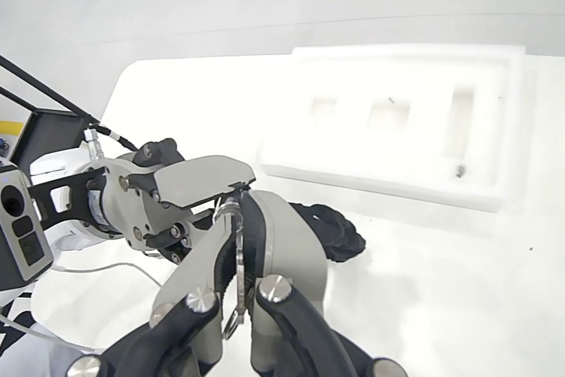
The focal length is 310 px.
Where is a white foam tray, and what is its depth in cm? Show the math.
Location: (392, 162)
Edges: (287, 94), (516, 131)
Apparent size = sqrt((516 - 287)^2 + (131 - 94)^2) = 232 px
Physical size ≈ 30.0 cm
Depth = focal length * physical size / apparent size = 310 * 30.0 / 232 = 40.1 cm
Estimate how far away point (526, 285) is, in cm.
32.5
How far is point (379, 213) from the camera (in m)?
0.411
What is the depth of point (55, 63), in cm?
199.5
